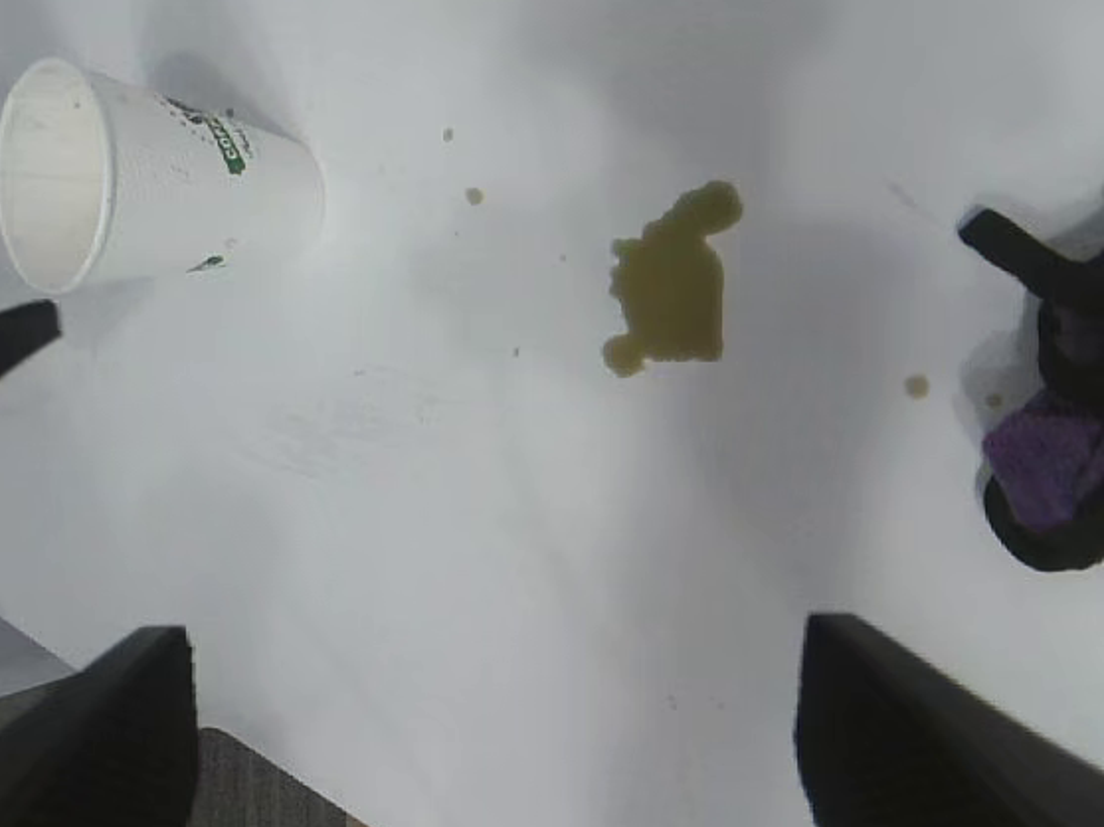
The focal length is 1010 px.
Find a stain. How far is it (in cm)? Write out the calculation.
Position in the image: (665, 277)
Endpoints: (666, 360), (679, 198)
Size in the image = √((679 − 666)² + (360 − 198)²) = 163 px
True size ≈ 5.5 cm
Distance from the camera = focal length × true size / size in the image = 1010 × 5.5 / 163 = 34.1 cm
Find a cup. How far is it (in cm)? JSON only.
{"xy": [121, 181], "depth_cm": 35.0}
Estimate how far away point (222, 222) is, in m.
0.405
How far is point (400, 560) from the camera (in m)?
0.440
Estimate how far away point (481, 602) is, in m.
0.412
